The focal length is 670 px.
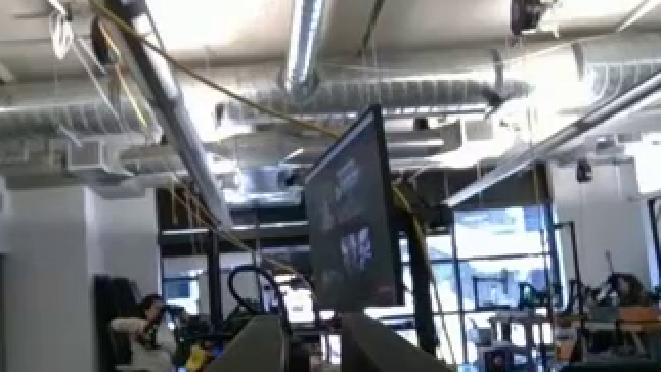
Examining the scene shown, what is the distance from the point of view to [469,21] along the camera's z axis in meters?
3.850

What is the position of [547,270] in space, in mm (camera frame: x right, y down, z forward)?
(1550, 624, 4982)

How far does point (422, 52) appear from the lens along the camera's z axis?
4051 mm

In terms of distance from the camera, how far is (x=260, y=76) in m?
3.842

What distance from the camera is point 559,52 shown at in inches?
160.07

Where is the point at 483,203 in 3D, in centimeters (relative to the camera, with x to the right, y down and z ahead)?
(113.1, 14.0, 514.7)

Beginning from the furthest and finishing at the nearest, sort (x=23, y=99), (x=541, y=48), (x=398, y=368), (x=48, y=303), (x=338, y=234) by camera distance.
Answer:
(x=48, y=303) > (x=541, y=48) > (x=23, y=99) > (x=338, y=234) > (x=398, y=368)

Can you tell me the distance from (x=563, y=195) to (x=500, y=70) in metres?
1.598

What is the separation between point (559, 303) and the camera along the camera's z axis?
497.6cm

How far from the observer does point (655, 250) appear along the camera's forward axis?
197.36 inches

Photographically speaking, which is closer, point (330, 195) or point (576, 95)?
point (330, 195)

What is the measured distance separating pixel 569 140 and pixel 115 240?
11.082 feet

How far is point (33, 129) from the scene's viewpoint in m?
3.948

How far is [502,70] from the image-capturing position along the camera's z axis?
4.016 metres

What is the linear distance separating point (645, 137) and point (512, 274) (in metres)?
1.320

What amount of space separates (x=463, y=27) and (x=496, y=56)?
30.6 centimetres

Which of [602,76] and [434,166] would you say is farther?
[434,166]

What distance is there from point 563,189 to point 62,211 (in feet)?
12.599

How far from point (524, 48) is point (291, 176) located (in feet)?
5.944

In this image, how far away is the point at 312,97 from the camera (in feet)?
12.935

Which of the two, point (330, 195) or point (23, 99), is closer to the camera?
point (330, 195)

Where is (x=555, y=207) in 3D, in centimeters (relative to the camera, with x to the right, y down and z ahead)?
(166.0, 17.1, 517.9)

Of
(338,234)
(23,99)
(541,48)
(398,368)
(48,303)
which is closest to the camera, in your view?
(398,368)
